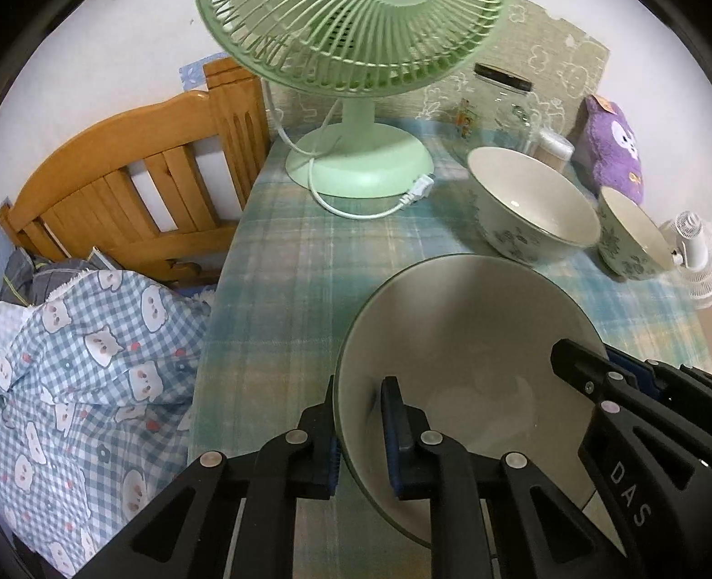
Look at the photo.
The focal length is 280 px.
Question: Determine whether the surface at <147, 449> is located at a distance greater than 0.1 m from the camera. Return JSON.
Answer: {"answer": true}

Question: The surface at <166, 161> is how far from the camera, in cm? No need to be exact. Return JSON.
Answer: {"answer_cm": 36}

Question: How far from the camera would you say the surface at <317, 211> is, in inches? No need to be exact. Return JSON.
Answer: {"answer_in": 10}

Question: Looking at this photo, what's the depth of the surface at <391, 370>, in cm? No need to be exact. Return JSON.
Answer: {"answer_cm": 12}

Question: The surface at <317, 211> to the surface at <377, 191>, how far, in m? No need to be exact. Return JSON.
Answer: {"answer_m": 0.06}

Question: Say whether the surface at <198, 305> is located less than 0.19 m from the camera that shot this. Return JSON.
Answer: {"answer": false}

